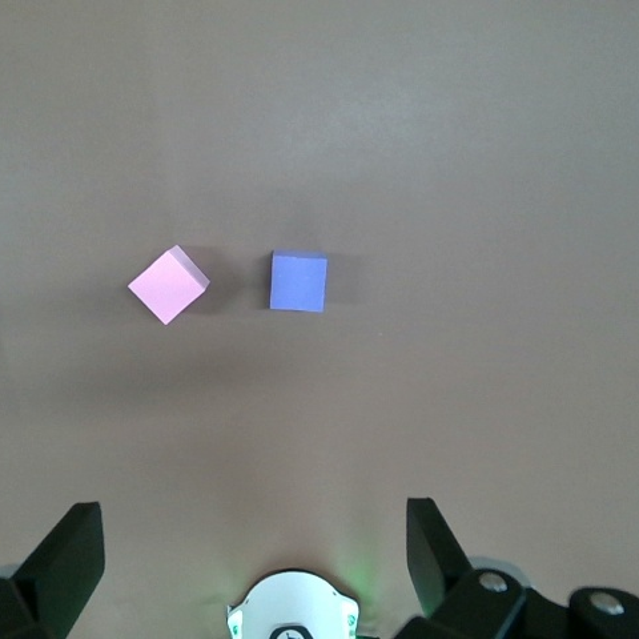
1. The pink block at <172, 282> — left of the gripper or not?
Yes
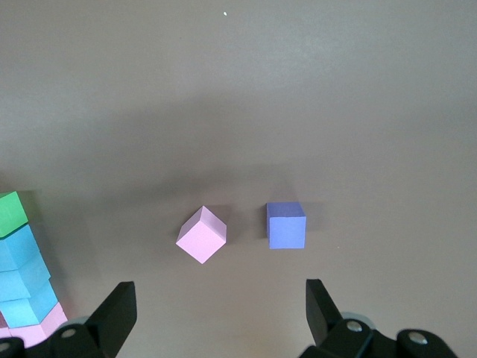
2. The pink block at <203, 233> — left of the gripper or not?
Yes
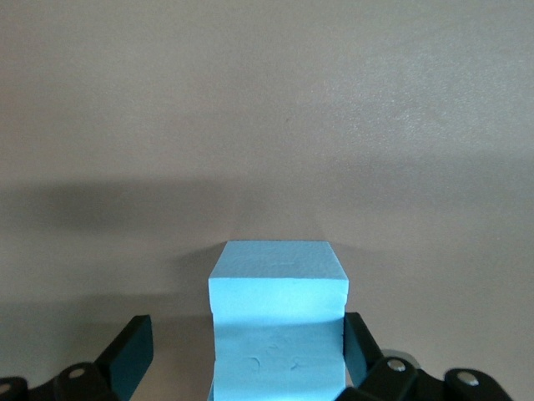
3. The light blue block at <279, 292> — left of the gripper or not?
No
